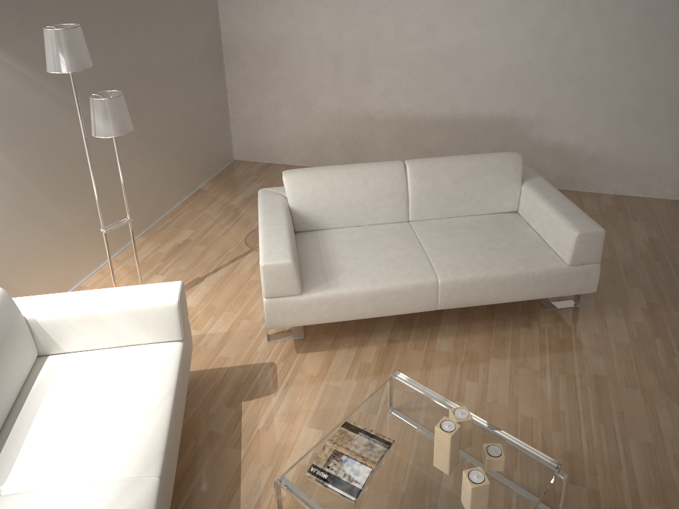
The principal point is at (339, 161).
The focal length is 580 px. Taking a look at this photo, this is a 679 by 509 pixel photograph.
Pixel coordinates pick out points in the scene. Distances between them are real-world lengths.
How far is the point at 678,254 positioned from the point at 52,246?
3.94m

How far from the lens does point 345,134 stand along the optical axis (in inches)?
203

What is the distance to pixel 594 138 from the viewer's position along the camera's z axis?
14.9 ft

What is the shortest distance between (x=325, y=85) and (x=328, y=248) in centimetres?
215

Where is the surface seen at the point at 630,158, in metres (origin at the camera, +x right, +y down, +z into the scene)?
(2.26, -0.02, 4.52)

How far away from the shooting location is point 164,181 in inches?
177

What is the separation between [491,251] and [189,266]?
6.41 ft

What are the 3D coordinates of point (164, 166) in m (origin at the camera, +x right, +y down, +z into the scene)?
(-1.35, 0.03, 4.47)

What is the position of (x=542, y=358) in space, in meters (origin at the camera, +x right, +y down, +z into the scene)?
(1.02, 1.00, 2.93)

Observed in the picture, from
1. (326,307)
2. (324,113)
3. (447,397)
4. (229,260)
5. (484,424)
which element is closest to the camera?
(484,424)

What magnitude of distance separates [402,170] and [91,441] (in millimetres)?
2091

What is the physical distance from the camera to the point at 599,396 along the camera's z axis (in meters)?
2.69

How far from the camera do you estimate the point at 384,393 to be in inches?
94.8

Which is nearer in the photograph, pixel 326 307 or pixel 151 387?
pixel 151 387

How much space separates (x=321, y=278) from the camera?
2.96 metres

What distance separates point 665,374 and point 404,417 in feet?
4.64

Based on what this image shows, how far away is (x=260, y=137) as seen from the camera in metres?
5.42

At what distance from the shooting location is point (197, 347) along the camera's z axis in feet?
10.1

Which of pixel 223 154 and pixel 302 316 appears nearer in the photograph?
pixel 302 316

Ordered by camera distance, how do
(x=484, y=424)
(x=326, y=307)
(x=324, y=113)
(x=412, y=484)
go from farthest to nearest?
(x=324, y=113)
(x=326, y=307)
(x=484, y=424)
(x=412, y=484)

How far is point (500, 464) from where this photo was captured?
2035mm

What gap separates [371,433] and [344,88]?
327cm

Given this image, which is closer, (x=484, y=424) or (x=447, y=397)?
(x=484, y=424)
